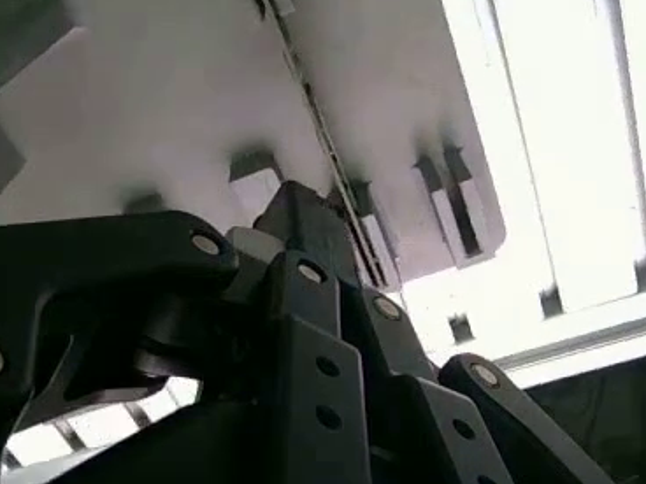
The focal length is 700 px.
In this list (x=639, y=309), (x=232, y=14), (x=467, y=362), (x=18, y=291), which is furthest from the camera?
(x=639, y=309)

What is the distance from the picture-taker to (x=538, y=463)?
110mm

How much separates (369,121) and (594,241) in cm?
11.1

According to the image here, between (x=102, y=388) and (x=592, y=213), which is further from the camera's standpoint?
(x=592, y=213)

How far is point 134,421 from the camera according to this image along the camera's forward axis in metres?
0.336

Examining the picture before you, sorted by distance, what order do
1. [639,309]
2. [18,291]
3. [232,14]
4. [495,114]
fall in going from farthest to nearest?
[639,309]
[495,114]
[232,14]
[18,291]

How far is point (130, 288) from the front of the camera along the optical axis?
3.95 inches

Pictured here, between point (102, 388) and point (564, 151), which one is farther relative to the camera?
point (564, 151)

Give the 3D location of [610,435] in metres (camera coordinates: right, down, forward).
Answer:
(0.574, 0.391, 1.442)

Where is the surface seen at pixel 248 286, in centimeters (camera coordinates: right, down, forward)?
(-1.3, 0.8, 12.0)

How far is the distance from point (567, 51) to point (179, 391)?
222 mm

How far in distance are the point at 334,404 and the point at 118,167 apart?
19.5cm

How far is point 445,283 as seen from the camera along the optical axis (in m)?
0.305

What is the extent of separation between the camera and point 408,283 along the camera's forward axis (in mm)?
303

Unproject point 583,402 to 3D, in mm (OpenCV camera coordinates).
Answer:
(504, 313, 1393)

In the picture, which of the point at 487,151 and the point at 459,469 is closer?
the point at 459,469

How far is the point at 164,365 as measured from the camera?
0.108 meters

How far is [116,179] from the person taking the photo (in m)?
0.262

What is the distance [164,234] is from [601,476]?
0.078 metres

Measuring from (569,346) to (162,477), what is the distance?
0.286m

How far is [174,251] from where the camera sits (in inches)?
4.25

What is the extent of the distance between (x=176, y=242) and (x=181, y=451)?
41 mm

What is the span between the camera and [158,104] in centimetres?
24.9
